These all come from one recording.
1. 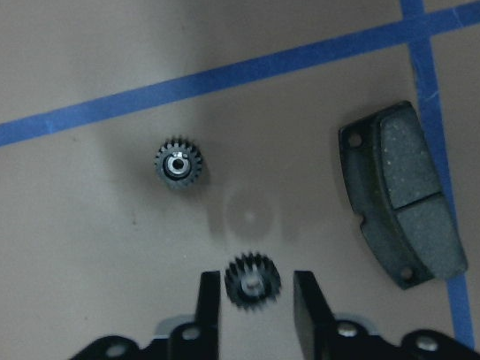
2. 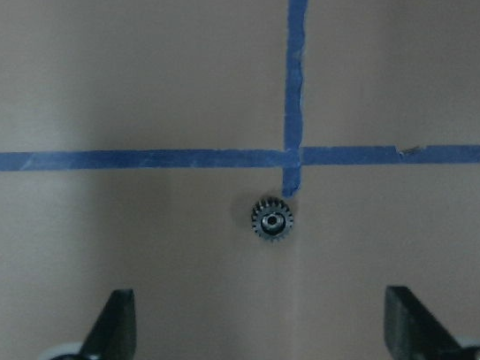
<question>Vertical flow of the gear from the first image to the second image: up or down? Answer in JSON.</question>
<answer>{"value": "up"}</answer>
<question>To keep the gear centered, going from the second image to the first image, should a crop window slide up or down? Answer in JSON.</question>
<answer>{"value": "down"}</answer>
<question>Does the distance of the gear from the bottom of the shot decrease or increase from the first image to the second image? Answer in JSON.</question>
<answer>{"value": "increase"}</answer>
